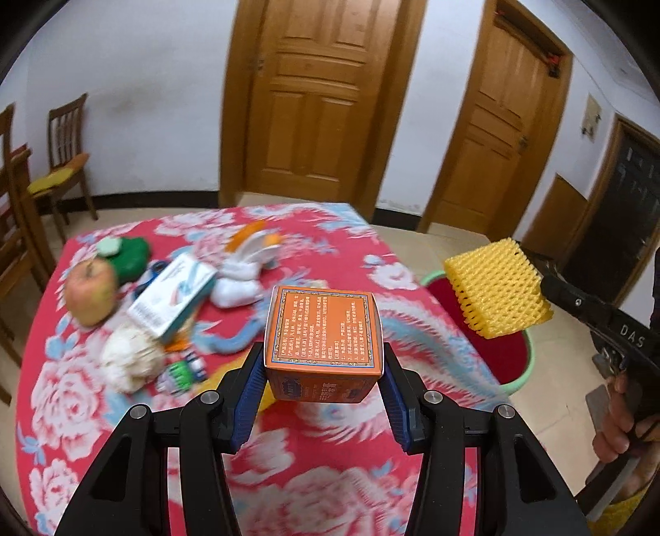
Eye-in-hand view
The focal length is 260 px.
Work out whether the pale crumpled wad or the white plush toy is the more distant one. white plush toy
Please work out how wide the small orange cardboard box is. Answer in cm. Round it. 5
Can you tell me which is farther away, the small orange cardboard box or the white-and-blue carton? white-and-blue carton
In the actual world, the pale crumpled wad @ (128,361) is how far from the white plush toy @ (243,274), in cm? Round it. 14
